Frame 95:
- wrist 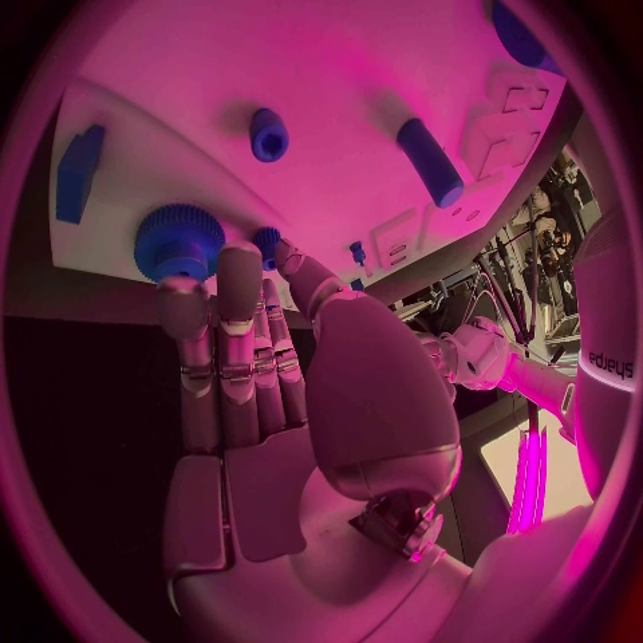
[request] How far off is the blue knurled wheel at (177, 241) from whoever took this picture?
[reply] 77 mm.
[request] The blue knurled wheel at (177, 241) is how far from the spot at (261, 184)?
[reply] 53 mm.
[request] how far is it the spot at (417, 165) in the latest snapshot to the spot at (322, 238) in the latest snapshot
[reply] 86 mm.
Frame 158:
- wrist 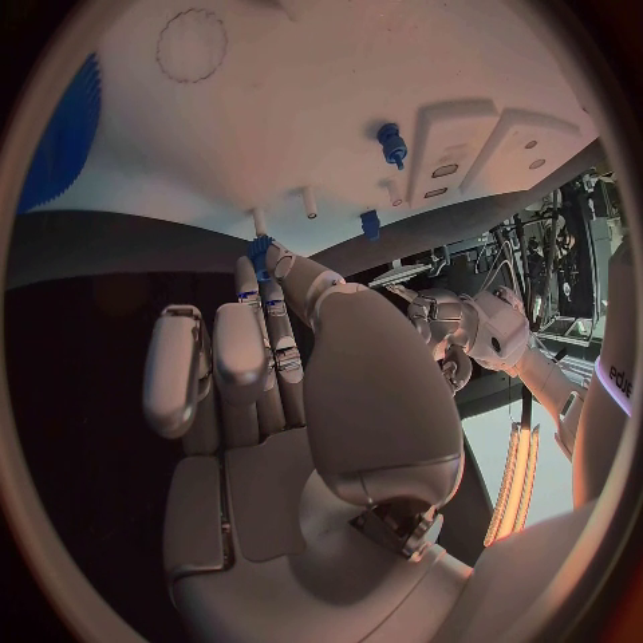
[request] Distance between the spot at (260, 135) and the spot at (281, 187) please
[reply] 45 mm.
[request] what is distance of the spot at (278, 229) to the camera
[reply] 171 mm.
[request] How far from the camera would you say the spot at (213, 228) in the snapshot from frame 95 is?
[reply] 89 mm.
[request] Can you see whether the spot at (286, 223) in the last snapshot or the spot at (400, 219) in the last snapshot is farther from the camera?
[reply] The spot at (400, 219) in the last snapshot.
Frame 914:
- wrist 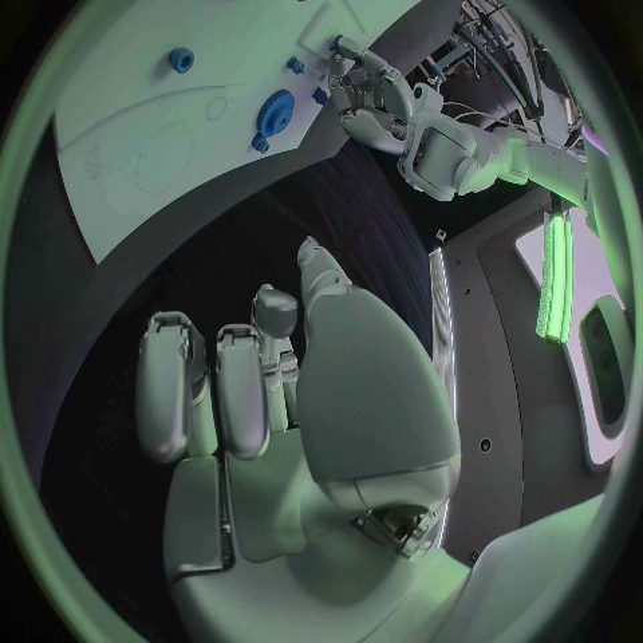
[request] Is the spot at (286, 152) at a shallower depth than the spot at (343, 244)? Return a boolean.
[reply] True
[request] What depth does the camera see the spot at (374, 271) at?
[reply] 1311 mm.
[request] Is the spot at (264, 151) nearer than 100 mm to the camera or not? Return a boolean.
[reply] False
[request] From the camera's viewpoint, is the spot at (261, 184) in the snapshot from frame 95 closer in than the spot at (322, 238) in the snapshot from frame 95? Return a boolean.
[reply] True
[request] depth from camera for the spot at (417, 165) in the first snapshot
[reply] 79 mm.
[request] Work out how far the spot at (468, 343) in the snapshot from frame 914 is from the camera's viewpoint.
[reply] 1504 mm.
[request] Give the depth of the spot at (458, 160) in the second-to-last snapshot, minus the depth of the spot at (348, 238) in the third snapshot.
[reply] -1065 mm.
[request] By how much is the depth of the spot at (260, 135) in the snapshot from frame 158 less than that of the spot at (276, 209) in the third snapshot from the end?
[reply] 36 mm.
